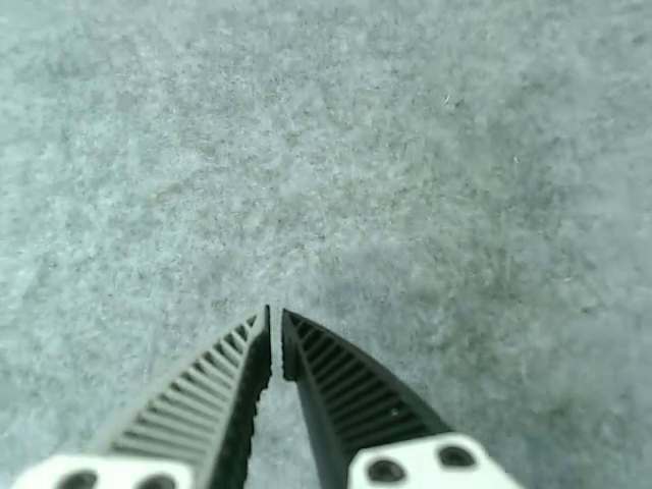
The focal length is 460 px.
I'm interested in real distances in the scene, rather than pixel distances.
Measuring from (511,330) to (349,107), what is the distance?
0.092 meters

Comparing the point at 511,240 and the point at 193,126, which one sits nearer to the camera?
the point at 511,240

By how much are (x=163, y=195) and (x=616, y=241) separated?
0.151m

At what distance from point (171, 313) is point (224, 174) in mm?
51

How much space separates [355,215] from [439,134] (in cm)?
4.0

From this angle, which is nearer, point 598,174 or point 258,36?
point 598,174

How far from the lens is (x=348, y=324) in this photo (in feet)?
0.486

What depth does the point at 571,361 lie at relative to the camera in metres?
0.141

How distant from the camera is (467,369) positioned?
0.466 ft

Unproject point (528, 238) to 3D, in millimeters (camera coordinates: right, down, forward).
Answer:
(68, 0, 149)

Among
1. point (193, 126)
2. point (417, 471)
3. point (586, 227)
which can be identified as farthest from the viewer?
point (193, 126)

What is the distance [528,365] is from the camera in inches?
5.57

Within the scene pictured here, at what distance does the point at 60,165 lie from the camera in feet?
0.573

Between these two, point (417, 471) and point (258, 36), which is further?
point (258, 36)

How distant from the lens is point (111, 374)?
0.501ft

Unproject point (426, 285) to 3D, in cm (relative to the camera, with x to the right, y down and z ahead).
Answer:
(3.5, 1.5, 14.9)

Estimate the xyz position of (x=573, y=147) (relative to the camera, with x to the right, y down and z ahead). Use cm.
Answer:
(8.4, -3.0, 15.2)

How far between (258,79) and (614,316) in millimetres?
143

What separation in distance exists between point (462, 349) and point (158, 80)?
145 millimetres

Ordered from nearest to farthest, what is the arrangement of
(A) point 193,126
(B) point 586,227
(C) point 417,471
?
1. (C) point 417,471
2. (B) point 586,227
3. (A) point 193,126

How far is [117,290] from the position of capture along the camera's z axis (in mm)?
160

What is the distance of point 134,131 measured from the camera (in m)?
0.174

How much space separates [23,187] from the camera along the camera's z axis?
174 mm
